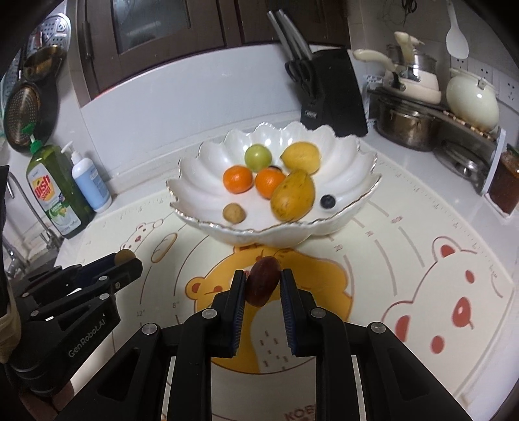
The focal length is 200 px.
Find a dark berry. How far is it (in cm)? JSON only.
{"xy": [327, 200], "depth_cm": 25.1}
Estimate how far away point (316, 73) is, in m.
0.30
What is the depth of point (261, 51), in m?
0.33
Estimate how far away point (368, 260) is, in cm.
20.1
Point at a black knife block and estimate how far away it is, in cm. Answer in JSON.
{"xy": [337, 107], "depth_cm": 36.4}
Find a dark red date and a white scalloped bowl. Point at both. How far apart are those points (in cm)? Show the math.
Dark red date: pixel (262, 282), depth ≈ 11.4 cm
White scalloped bowl: pixel (344, 174), depth ≈ 28.1 cm
Difference across the image ≈ 16.6 cm
Depth difference = 28.1 − 11.4 = 16.7 cm
Distance = √(difference across the image² + depth difference²) = √(16.6² + 16.7²) = 23.5 cm
